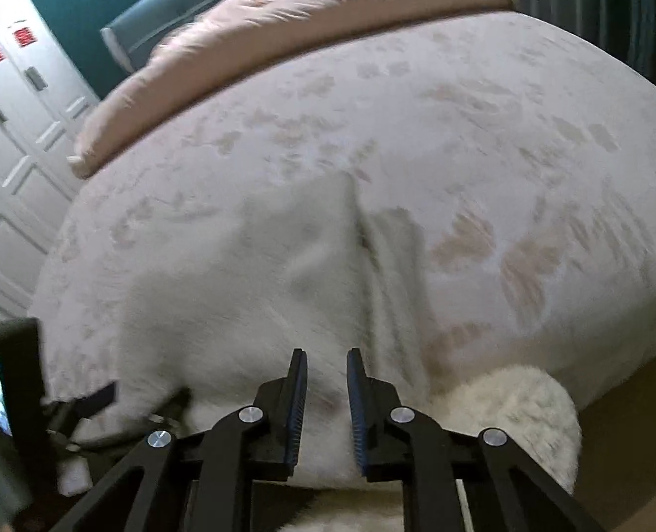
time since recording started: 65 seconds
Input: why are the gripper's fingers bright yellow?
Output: they're black, not yellow
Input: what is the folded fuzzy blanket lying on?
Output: on the bed
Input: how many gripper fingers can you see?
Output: two
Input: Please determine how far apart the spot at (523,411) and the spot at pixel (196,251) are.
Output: 26.3 centimetres
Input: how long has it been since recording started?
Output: it's been 65 seconds since recording started.
